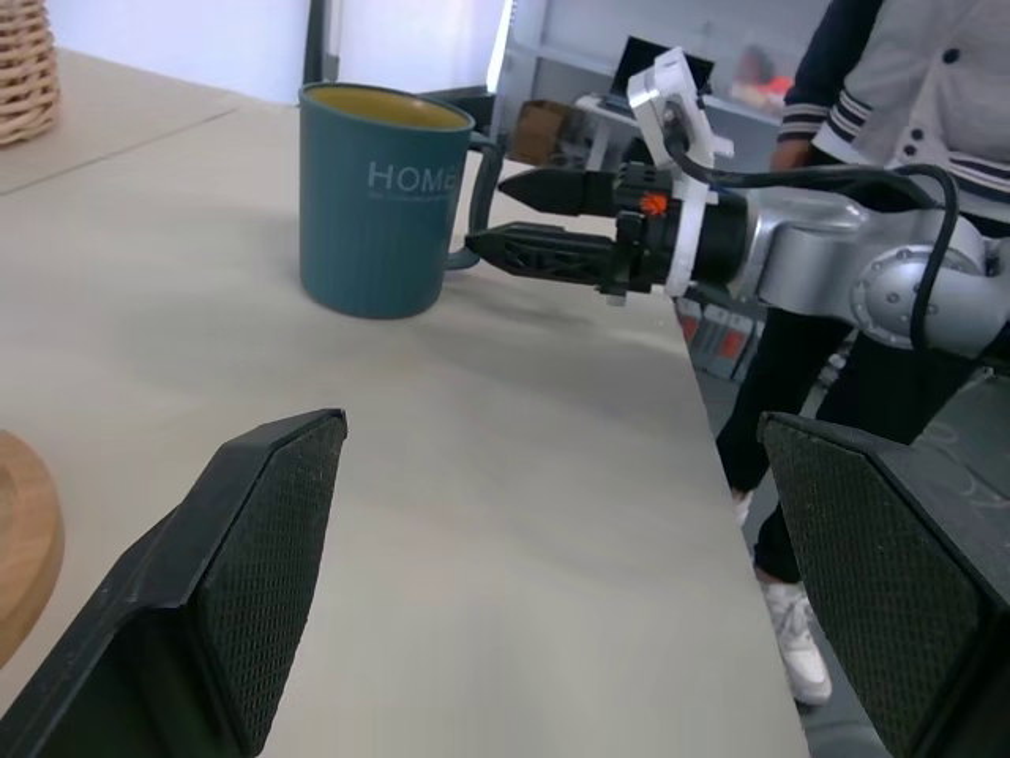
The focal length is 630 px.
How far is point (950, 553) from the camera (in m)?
0.062
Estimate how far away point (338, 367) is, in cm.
26.6
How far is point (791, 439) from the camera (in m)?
0.095
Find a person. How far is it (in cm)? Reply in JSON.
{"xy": [898, 78], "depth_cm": 76.4}
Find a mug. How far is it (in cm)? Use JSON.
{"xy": [376, 198], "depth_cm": 27.0}
